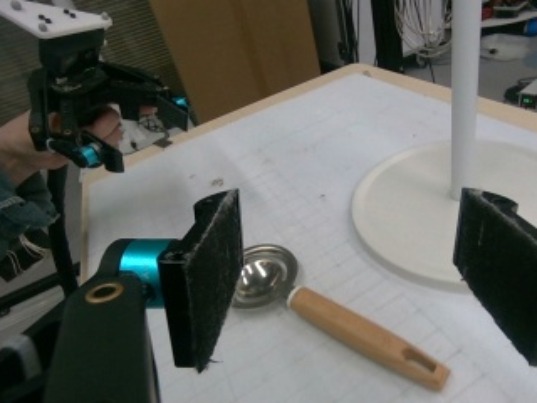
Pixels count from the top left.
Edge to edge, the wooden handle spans 20 millimetres.
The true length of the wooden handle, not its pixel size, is 119 millimetres.
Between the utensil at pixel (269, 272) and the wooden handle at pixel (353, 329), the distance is 99 millimetres.
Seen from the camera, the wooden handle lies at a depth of 248 millimetres.
